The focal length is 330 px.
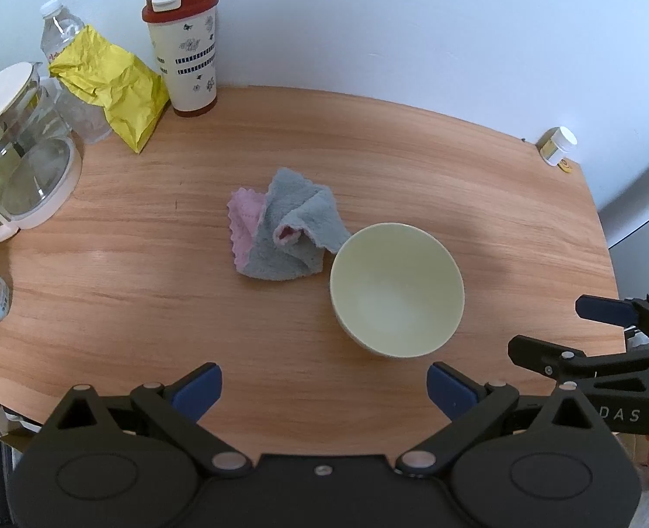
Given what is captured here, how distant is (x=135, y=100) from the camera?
1.077 ft

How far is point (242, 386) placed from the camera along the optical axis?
0.286m

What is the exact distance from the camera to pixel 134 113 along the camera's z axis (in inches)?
13.20

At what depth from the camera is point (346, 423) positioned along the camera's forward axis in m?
0.279

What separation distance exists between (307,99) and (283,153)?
0.380 ft

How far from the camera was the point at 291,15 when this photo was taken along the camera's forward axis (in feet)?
1.050

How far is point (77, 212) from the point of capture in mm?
333

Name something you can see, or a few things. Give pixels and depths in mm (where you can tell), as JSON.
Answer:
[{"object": "red-lidded tumbler", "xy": [186, 53], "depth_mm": 292}, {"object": "white lid", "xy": [3, 92]}, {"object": "water bottle", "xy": [60, 32]}, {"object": "pale yellow-green bowl", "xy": [396, 290], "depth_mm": 294}, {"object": "yellow bag", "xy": [111, 84], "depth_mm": 285}, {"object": "wooden table", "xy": [150, 292], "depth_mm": 308}]

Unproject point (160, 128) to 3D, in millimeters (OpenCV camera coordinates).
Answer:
(-234, -198, 393)

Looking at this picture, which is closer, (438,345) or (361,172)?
(438,345)

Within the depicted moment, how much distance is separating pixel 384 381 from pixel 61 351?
0.357 metres

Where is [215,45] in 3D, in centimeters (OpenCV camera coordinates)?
(-15.0, -30.5, 35.6)

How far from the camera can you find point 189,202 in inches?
14.07

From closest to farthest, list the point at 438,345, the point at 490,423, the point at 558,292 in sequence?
1. the point at 490,423
2. the point at 438,345
3. the point at 558,292

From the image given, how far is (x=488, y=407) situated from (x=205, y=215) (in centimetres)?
34.6

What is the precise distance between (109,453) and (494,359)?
371 mm

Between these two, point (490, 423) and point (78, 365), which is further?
point (78, 365)

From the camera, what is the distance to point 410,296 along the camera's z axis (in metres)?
0.289
